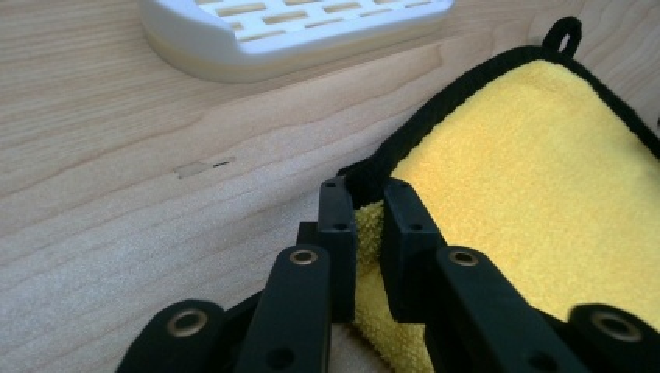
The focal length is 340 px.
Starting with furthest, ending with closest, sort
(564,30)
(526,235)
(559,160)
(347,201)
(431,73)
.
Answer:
(564,30) → (431,73) → (559,160) → (526,235) → (347,201)

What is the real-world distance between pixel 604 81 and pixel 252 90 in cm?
22.6

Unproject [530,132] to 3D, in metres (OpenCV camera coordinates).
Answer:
(0.089, -0.024, 0.150)

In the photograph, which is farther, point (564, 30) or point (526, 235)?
point (564, 30)

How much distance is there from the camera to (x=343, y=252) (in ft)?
0.242

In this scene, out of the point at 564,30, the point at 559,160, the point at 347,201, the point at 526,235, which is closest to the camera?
the point at 347,201

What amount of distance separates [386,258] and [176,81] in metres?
0.104

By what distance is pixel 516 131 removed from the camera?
0.147 m

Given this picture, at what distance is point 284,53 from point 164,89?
0.047 meters

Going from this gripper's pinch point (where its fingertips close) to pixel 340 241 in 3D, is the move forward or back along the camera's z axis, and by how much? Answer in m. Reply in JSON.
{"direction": "back", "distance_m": 0.040}

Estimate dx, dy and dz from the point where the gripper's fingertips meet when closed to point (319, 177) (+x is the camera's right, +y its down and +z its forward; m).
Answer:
(-0.013, -0.011, 0.009)

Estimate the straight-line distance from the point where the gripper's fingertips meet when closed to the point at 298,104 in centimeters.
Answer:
5.3

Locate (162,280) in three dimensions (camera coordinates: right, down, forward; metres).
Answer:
(-0.046, 0.026, 0.092)

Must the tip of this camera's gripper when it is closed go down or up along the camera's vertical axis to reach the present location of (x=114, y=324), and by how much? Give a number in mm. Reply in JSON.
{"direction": "down", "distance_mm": 27}

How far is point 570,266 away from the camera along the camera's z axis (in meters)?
0.106

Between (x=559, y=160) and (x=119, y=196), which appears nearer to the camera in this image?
(x=119, y=196)

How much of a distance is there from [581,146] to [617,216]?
40mm

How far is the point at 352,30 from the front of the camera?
0.494ft

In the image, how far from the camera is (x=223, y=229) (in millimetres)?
104

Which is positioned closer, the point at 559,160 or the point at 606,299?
the point at 606,299

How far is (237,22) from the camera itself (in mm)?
134

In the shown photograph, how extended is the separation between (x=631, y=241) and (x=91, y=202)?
183 millimetres

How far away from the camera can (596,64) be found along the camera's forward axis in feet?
0.741

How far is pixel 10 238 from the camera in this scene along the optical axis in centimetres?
8.8

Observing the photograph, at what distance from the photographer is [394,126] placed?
0.146 meters

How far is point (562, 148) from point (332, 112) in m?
0.104

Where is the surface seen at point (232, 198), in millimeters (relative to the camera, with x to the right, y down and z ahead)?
(-32, 4, 110)
